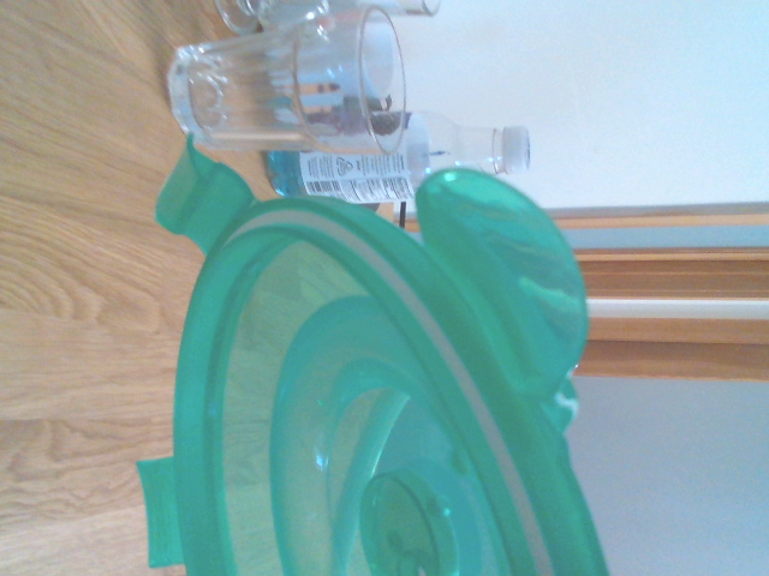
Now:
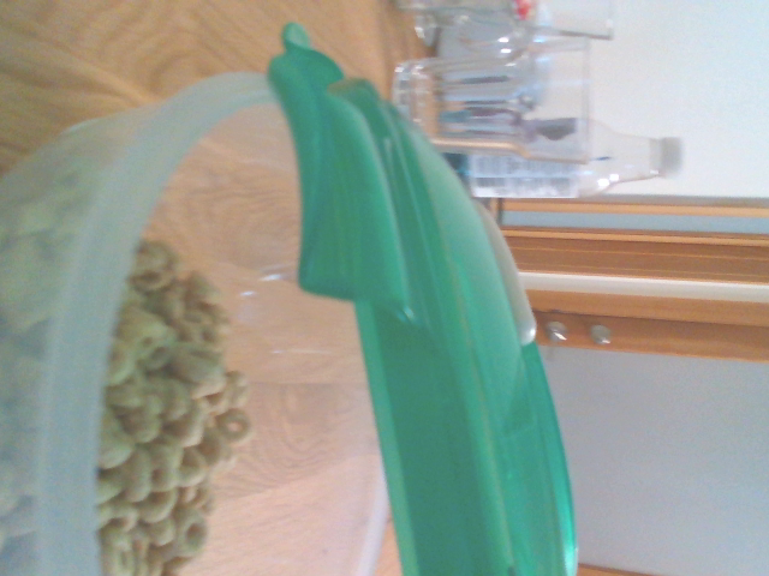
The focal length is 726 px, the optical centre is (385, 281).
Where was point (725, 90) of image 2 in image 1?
[624, 87]
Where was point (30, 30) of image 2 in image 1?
out of view
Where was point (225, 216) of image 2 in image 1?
out of view
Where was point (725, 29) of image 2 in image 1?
[613, 20]
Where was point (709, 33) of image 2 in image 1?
[597, 25]
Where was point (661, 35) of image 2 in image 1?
[548, 31]
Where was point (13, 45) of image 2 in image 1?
out of view
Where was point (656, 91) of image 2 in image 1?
[554, 92]
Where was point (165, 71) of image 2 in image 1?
out of view
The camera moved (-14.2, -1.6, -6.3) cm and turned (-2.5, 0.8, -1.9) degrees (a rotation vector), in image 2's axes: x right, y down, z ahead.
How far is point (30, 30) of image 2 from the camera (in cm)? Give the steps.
Match in image 1: out of view, so can't triangulate
Estimated depth ≈ 22.3 cm
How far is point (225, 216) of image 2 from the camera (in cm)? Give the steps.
Match in image 1: out of view, so can't triangulate
Estimated depth ≈ 32.7 cm
